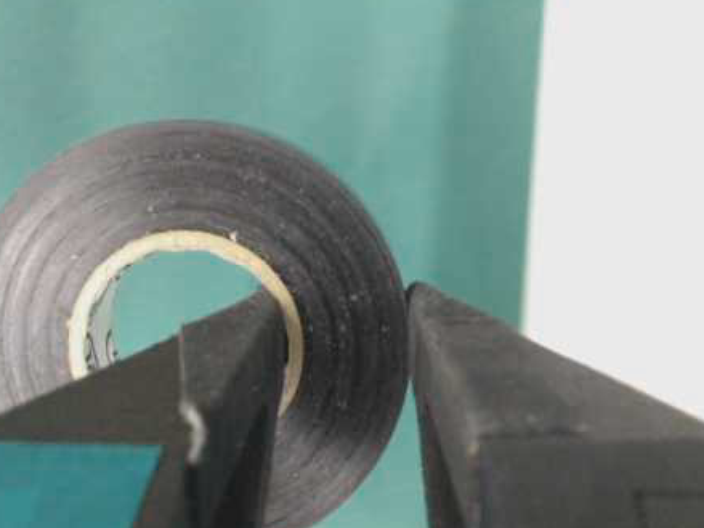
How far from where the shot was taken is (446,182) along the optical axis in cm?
25.0

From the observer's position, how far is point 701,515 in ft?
0.259

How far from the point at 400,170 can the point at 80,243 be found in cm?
11.7

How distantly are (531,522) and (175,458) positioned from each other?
0.030 m

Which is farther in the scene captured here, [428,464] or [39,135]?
[39,135]

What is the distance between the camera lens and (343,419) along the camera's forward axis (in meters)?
0.150

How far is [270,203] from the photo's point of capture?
14.5 centimetres

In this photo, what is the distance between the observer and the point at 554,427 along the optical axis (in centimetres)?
9.3

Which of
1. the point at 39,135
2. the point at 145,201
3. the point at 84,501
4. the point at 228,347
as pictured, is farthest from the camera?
the point at 39,135

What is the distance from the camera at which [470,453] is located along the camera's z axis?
0.096 metres

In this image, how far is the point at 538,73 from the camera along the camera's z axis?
0.254m

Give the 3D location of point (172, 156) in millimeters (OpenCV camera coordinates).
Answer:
(-25, -15, 145)

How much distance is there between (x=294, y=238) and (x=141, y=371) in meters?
0.041

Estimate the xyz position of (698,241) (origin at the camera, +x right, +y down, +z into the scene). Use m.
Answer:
(0.084, -0.005, 0.254)

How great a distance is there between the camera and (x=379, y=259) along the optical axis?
0.148 meters

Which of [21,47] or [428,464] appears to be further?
[21,47]

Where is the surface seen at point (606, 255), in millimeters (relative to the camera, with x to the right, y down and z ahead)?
(61, -2, 250)

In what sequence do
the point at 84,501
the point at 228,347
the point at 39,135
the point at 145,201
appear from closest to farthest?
the point at 84,501 < the point at 228,347 < the point at 145,201 < the point at 39,135

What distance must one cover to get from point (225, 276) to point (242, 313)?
0.349 feet

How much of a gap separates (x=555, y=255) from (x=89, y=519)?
18.4cm

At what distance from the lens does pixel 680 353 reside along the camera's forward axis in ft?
0.825

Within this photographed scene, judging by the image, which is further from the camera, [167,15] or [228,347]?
[167,15]

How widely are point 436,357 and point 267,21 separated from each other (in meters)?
0.149
